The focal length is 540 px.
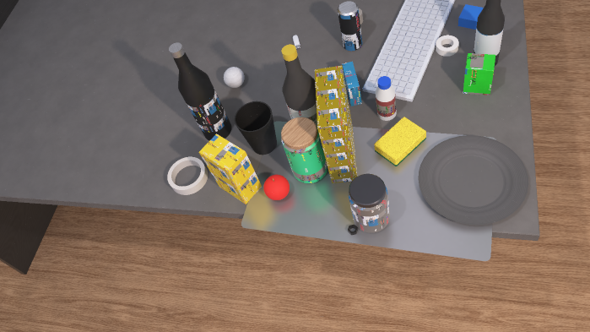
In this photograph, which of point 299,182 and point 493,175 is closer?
point 493,175

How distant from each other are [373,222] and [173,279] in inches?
39.84

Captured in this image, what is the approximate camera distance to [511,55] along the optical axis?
1.359 m

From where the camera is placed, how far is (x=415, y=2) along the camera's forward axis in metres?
1.507

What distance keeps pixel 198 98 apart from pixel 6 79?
82.5 cm

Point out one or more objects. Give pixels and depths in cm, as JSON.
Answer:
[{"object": "keyboard", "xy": [414, 37], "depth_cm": 143.5}, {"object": "plate", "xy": [473, 180], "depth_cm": 118.6}, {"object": "bottle", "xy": [200, 96], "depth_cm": 124.7}, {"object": "sponge", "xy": [400, 141], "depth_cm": 124.5}]

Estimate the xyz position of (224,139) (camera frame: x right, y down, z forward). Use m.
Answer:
(-0.157, -0.058, 1.190)

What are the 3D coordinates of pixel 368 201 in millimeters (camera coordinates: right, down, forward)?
(145, 70, 1070)

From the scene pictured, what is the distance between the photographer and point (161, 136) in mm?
1436

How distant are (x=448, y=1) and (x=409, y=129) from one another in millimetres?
456

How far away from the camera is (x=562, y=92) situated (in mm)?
2009

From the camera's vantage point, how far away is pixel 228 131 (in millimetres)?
1386

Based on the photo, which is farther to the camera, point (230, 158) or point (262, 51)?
point (262, 51)

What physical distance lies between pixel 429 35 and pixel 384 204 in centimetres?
56.9

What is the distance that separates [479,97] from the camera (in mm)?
1308

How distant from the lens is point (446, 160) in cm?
122.2

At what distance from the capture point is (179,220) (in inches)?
79.68
